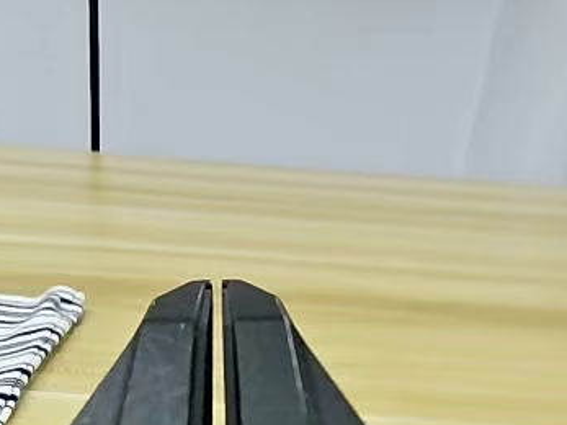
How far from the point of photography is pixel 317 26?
1416 mm

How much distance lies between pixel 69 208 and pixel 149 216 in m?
0.081

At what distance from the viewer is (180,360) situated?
0.224 feet

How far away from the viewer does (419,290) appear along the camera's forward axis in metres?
0.333

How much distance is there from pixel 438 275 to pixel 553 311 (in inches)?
2.86

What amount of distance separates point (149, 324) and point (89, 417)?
0.063 ft

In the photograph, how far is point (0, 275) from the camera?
0.291m

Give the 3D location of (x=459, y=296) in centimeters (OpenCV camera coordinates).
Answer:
(11.2, 5.5, 32.9)

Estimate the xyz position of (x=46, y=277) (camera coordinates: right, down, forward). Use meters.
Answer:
(-0.149, 0.040, 0.295)

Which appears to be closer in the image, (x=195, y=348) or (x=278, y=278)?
(x=195, y=348)

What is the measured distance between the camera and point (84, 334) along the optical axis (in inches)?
9.00

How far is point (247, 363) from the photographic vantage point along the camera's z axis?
6.8 cm

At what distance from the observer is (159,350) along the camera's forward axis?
0.228ft

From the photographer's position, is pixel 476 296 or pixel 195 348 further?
pixel 476 296

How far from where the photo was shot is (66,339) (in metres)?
0.222

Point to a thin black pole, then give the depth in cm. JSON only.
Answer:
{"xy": [93, 4], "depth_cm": 85.5}

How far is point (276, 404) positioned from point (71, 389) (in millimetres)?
156
